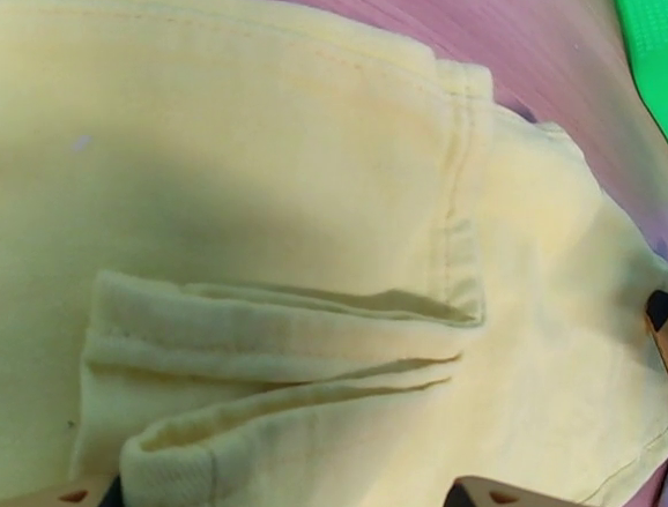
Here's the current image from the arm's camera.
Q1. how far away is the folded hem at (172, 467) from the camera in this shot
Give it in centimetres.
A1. 9 cm

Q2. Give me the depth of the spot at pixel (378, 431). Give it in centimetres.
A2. 13 cm

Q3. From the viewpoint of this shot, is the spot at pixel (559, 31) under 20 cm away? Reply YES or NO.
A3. NO

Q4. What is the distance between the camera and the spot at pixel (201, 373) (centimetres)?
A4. 11 cm

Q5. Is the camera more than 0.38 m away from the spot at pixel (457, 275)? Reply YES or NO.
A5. NO

